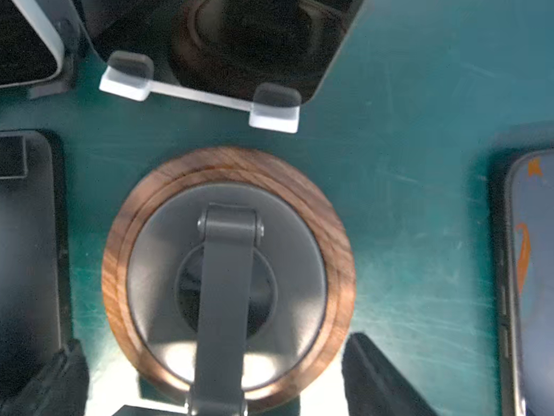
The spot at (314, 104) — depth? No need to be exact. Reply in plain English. The spot at (314, 104) lies at roughly 14 centimeters from the camera.
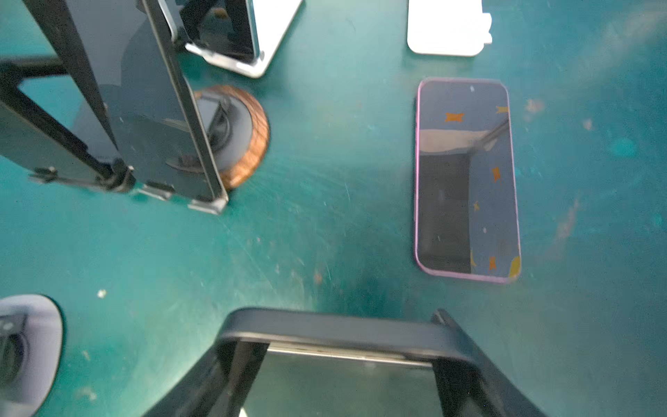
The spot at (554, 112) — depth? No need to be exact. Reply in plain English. The spot at (554, 112) lies at roughly 20 centimeters from the camera.
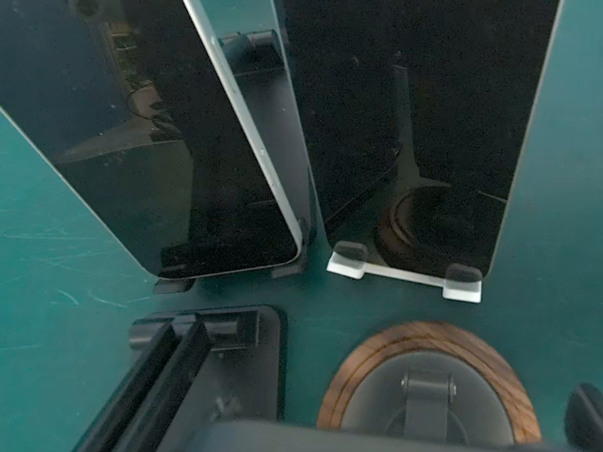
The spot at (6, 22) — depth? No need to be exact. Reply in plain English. The spot at (6, 22) lies at roughly 13 centimeters from the camera.
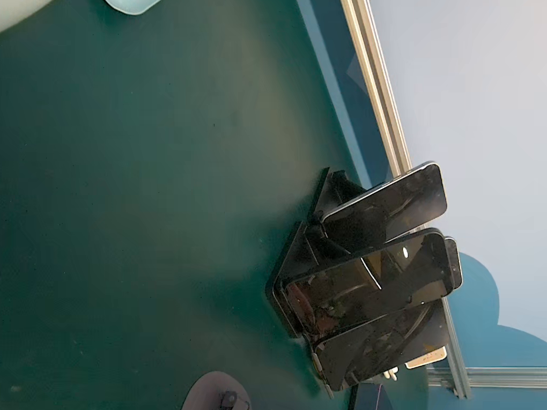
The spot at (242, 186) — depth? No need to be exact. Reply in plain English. The spot at (242, 186) lies at roughly 33 centimeters from the camera.
